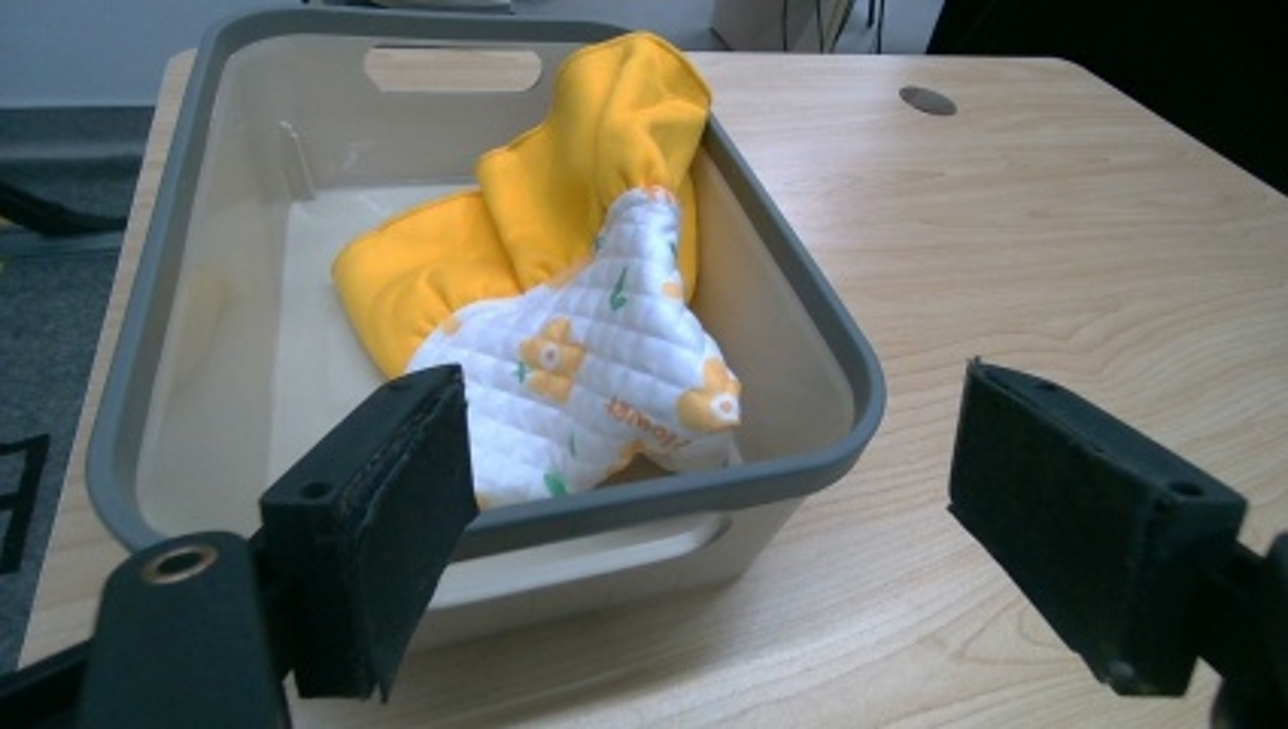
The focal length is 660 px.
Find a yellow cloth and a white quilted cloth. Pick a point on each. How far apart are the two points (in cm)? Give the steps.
Yellow cloth: at (475, 247), depth ~ 28.0 cm
White quilted cloth: at (602, 384), depth ~ 21.2 cm
Difference across the image ~ 8.1 cm
Depth difference = 28.0 - 21.2 = 6.8 cm
Distance = sqrt(difference across the image**2 + depth difference**2) = sqrt(8.1**2 + 6.8**2) = 10.6 cm
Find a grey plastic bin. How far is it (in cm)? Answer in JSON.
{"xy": [314, 147], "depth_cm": 32.2}
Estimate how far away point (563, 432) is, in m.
0.231
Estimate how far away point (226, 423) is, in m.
0.203
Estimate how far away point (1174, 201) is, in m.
0.496
